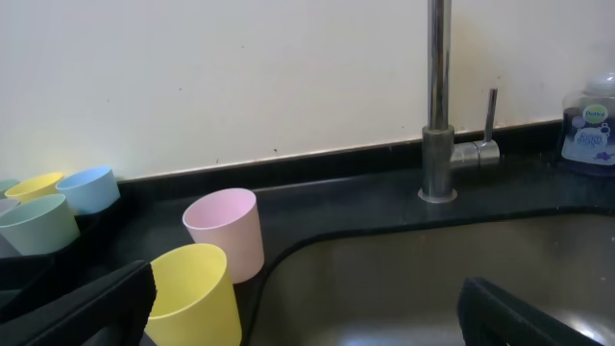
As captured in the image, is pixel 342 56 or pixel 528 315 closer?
pixel 528 315

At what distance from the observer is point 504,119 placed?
457 millimetres

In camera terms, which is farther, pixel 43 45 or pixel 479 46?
pixel 43 45

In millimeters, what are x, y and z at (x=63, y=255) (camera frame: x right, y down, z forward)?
(-295, 96, 381)

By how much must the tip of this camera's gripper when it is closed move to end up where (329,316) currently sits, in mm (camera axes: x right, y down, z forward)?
(22, 104, 212)

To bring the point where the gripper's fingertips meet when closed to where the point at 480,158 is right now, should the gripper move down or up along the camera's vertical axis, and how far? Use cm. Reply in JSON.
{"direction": "up", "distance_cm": 5.6}

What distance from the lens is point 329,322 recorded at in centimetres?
30.1

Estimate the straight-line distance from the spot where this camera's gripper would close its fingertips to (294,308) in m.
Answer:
0.25

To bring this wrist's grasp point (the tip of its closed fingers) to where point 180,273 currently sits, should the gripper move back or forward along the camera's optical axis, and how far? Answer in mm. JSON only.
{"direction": "forward", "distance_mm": 171}

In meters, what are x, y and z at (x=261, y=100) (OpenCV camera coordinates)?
(-0.065, -0.111, 0.463)

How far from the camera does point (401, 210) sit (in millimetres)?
393

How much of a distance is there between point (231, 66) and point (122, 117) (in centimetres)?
19.8

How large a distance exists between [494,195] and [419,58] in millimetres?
204

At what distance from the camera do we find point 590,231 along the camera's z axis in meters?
0.35

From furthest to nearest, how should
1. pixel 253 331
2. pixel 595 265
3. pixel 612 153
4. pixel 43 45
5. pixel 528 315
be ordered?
pixel 43 45 > pixel 612 153 > pixel 595 265 > pixel 253 331 > pixel 528 315

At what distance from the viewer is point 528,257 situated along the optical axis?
1.129ft

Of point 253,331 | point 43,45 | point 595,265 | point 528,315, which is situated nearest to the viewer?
point 528,315

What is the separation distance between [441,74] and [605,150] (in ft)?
0.77

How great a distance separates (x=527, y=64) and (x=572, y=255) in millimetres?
253

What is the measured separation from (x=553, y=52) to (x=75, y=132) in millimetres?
719

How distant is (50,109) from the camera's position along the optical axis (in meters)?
0.50

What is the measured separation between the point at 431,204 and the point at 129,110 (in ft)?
1.52

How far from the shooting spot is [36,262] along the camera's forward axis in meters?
0.37

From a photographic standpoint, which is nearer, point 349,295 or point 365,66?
point 349,295

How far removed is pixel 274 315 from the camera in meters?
0.32

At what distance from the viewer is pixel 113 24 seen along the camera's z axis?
434mm

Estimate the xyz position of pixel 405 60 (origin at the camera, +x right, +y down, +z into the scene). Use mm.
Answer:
(136, -158, 426)
